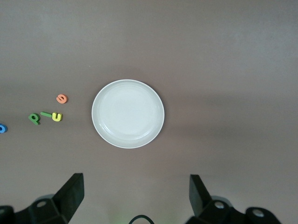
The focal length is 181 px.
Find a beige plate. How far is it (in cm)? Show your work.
Pixel: (128, 114)
Opposite edges: (91, 114), (164, 114)
Span in pixels = 164 − 91 = 73 px
True span ≈ 20.1 cm
Depth = focal length × true span / span in pixels = 181 × 20.1 / 73 = 49.8 cm
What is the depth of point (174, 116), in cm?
52.5
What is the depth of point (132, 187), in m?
0.597
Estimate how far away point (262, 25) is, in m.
0.456
